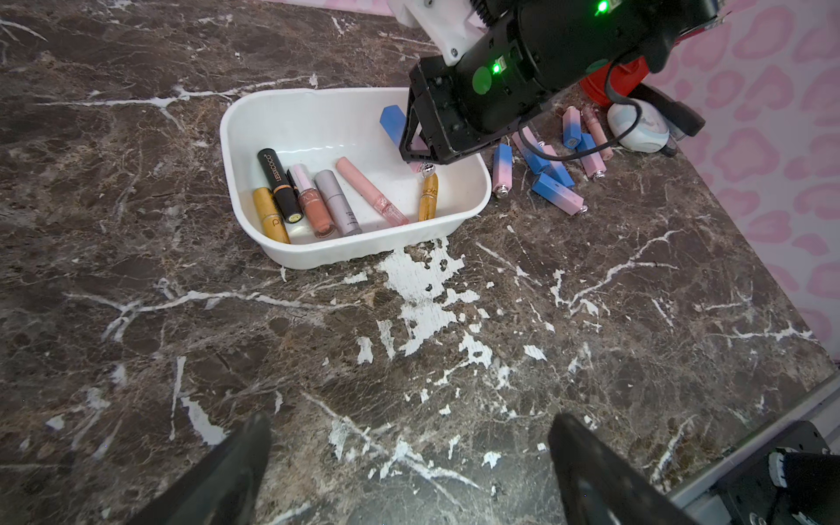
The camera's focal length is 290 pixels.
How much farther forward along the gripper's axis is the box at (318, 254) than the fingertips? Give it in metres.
0.157 m
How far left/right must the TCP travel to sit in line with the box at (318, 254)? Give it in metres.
left 0.077 m
